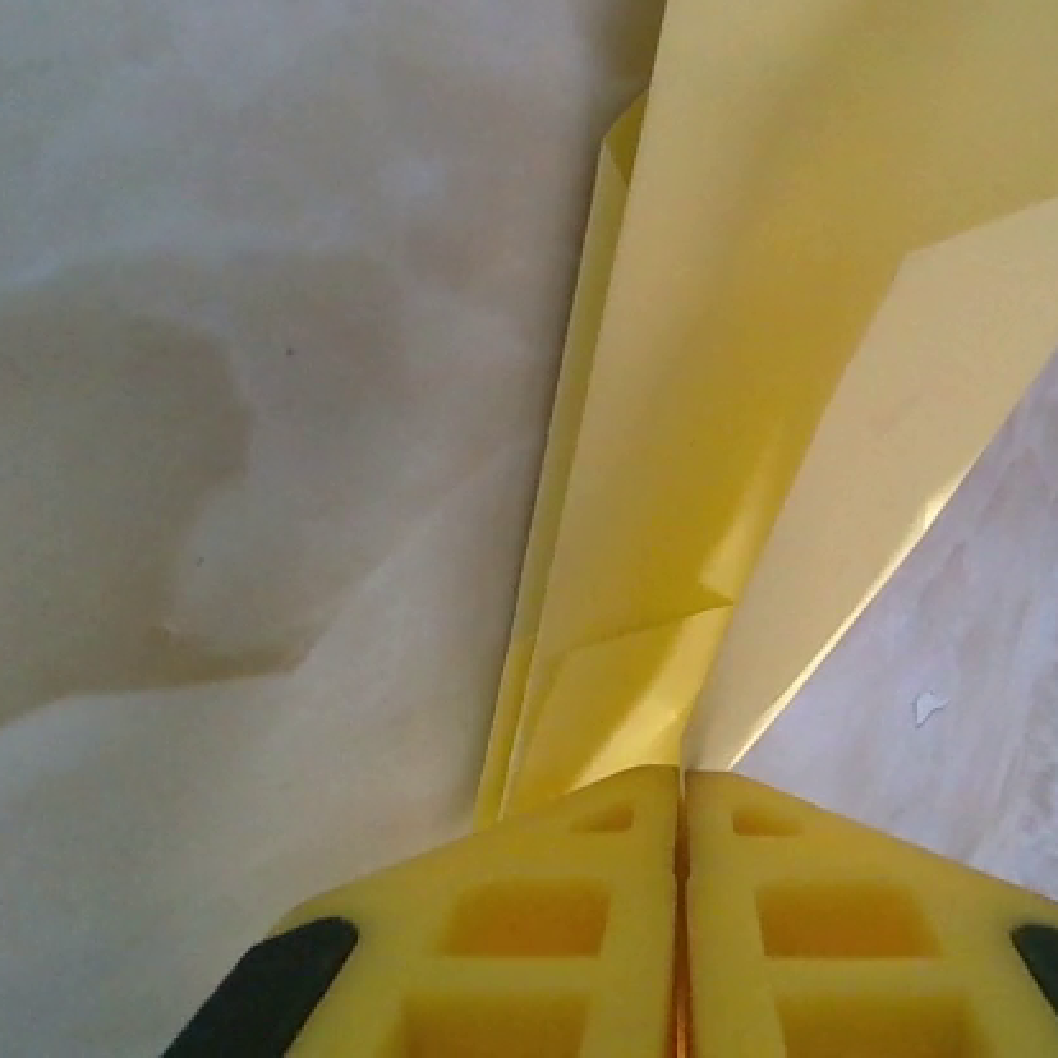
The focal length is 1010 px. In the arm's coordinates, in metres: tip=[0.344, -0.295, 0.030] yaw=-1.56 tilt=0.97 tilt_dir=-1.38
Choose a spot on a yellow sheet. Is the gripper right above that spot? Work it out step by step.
Yellow sheet: at (951, 49)
Spot straight below the gripper: (608, 785)
Offset right in the image ≈ 0.047 m
Offset up in the image ≈ 0.069 m
Image right, in the arm's axes = (cos(yaw), sin(yaw)) = (cos(-1.56), sin(-1.56)) = (0.011, -1.000)
Image up, in the arm's axes = (-sin(yaw), cos(yaw)) = (1.000, 0.011)
Move = offset right × image right + offset up × image up = 0.047 × (0.011, -1.000) + 0.069 × (1.000, 0.011) = (0.070, -0.046) m
Target = tip + move = (0.344, -0.295) + (0.070, -0.046) = (0.414, -0.341) m
Distance to move = √(0.070² + (-0.046)²) = 0.084 m
Lined up (within 0.02 m)? 0.084 ≥ 0.02, so no
